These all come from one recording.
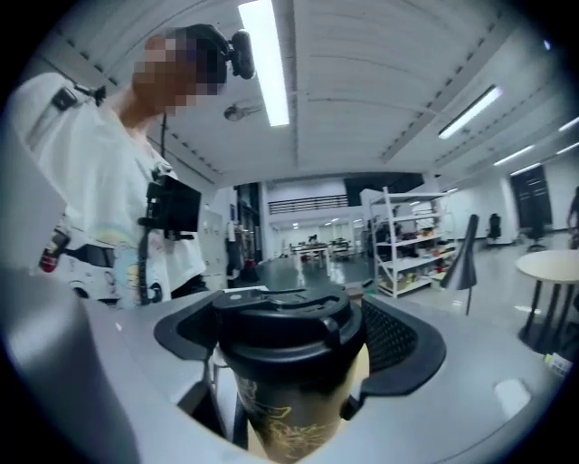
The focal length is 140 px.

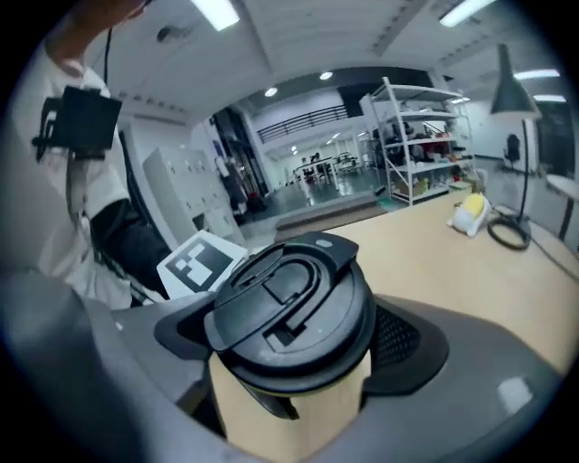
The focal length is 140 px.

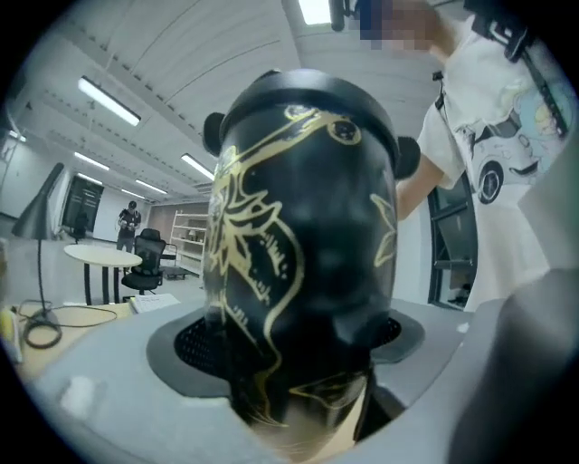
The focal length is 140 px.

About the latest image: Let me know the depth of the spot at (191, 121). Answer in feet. 5 feet
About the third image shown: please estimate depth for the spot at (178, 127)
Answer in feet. 5 feet
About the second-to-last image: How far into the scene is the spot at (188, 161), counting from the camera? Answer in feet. 4 feet
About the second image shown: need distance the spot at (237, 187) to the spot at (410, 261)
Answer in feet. 9 feet
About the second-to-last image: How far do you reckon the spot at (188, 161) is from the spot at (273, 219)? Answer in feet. 5 feet
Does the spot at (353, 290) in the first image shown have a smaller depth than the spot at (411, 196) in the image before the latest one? No
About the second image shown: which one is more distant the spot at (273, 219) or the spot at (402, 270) The spot at (273, 219)
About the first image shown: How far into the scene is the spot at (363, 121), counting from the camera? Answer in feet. 5 feet
